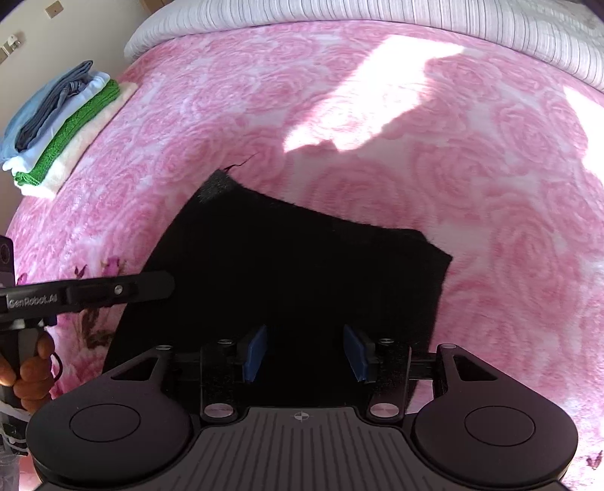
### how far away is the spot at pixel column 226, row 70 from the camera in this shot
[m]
0.426 m

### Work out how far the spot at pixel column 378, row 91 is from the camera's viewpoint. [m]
0.325 m

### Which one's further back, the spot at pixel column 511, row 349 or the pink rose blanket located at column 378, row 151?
the pink rose blanket located at column 378, row 151

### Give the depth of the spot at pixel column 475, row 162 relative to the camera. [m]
0.255 m

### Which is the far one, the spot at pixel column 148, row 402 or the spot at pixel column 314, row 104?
the spot at pixel column 314, row 104

